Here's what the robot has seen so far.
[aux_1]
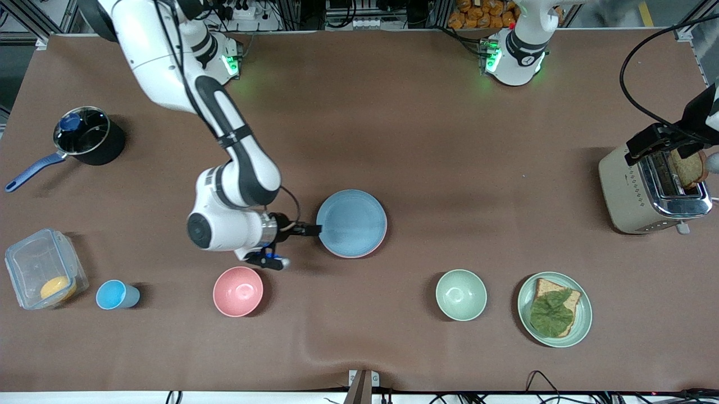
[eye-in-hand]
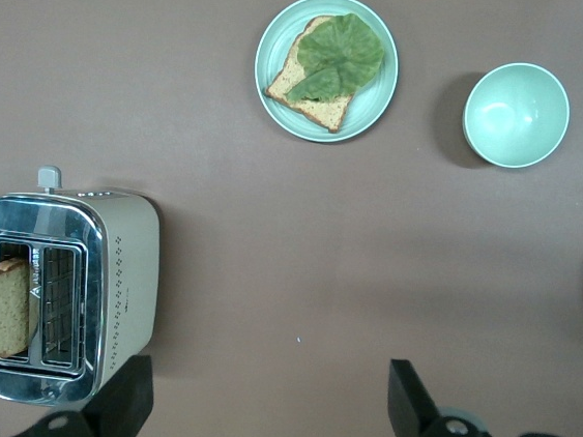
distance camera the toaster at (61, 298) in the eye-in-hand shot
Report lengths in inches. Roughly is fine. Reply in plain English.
I'd estimate 19 in.

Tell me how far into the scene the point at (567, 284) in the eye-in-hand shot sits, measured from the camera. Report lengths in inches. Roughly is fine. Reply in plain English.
Around 23 in.

